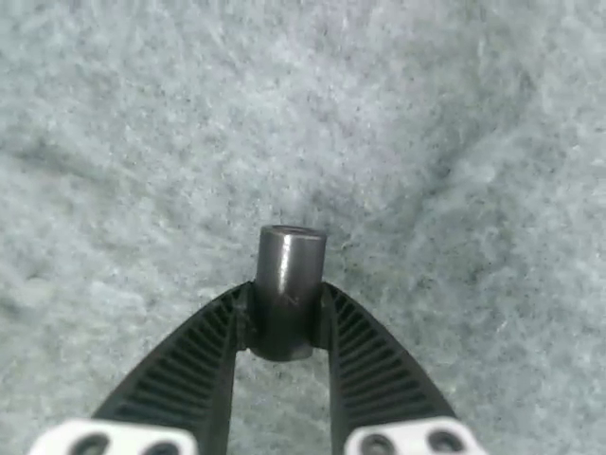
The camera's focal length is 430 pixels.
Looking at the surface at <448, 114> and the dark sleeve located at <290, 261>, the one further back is the surface at <448, 114>.
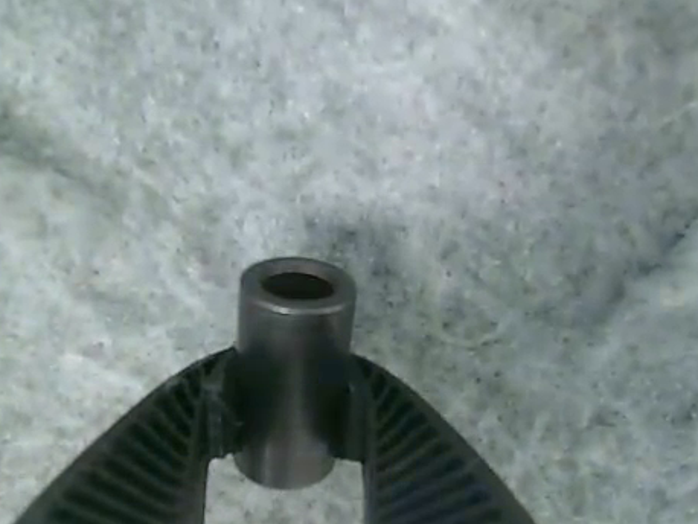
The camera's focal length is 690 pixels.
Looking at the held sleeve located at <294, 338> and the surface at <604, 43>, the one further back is the surface at <604, 43>.
